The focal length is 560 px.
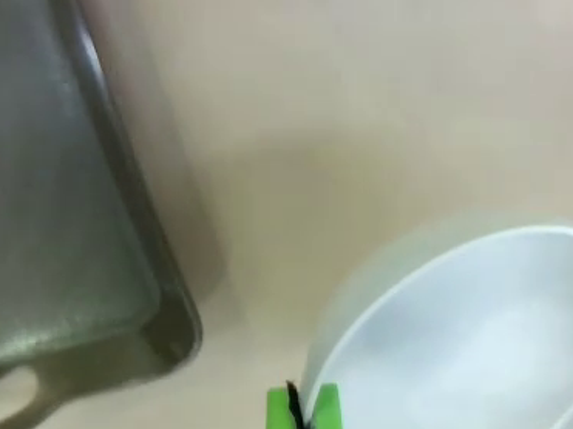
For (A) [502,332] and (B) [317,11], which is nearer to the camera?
(A) [502,332]

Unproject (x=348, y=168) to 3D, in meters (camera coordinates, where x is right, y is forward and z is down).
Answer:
(0.029, 0.261, -0.021)

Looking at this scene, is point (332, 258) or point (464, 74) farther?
point (332, 258)

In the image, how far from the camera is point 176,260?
0.875 ft

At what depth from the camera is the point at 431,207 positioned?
0.901 feet

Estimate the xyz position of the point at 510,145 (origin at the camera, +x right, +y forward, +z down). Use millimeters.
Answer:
(113, 268, -34)

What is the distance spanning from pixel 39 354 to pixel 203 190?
0.131 metres

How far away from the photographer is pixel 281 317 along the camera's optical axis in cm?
28.7

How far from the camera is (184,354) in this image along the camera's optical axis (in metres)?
0.258

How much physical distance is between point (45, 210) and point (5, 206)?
21 millimetres

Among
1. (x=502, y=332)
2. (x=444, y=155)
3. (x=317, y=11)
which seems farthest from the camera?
(x=444, y=155)

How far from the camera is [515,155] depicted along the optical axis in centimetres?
27.0

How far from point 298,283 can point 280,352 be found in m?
0.043

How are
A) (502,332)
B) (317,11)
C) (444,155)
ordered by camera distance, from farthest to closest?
1. (444,155)
2. (317,11)
3. (502,332)

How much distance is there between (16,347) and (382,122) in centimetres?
22.3

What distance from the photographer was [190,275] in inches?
10.66

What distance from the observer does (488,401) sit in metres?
0.163

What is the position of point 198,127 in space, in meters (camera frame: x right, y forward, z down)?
(-0.039, 0.244, -0.038)

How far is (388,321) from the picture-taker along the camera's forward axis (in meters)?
0.147

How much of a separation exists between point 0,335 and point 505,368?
24.7 cm

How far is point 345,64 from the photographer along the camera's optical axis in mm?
242

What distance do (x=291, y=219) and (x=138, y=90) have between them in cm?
9.3

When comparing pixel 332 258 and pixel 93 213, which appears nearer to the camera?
pixel 93 213
